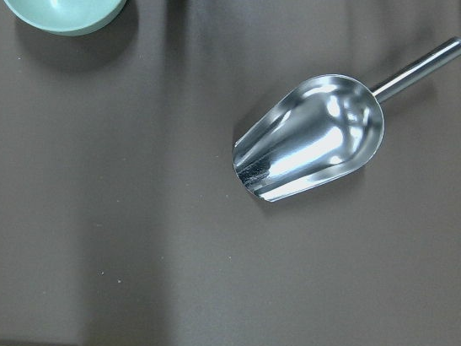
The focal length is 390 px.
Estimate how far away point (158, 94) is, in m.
0.42
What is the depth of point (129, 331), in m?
0.40
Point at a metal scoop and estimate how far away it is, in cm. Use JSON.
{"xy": [323, 131], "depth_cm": 38.3}
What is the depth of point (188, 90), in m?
0.42
